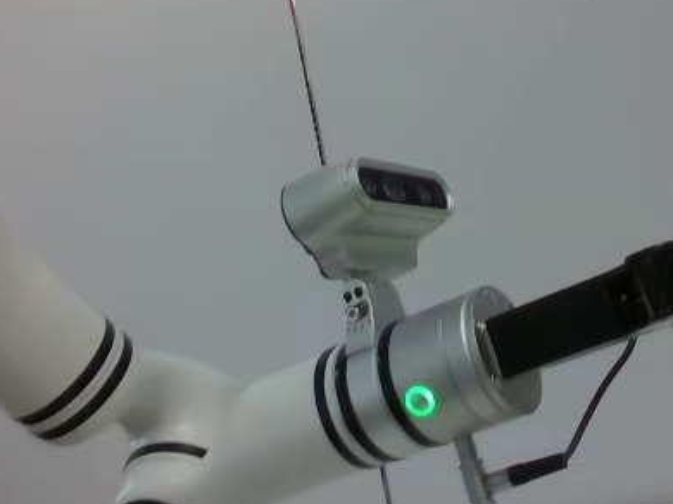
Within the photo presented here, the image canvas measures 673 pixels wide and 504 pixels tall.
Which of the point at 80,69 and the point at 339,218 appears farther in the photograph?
the point at 80,69

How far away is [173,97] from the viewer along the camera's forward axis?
81.0 centimetres

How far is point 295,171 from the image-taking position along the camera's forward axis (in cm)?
81.6

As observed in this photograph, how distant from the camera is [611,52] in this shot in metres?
0.836

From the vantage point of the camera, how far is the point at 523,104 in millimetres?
830

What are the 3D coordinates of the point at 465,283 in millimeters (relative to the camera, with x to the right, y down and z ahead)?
(102, 26, 828)

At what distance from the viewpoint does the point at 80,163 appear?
0.804 meters

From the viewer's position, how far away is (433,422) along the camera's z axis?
439 millimetres

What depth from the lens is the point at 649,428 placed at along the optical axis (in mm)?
837

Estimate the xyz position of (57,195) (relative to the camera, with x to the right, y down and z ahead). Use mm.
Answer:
(-207, -42, 803)

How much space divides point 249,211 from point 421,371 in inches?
15.71

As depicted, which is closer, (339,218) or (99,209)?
(339,218)

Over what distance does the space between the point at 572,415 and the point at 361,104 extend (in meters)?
0.300

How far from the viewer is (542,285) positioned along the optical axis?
83.1 cm

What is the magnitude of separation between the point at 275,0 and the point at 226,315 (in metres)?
0.247

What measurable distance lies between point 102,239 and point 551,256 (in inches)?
13.74

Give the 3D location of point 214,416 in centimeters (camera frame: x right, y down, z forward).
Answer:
(-5.5, 7.5, 48.7)

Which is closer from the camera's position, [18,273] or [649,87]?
[18,273]

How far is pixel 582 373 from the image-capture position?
83.3cm

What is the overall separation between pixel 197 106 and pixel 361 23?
144 millimetres
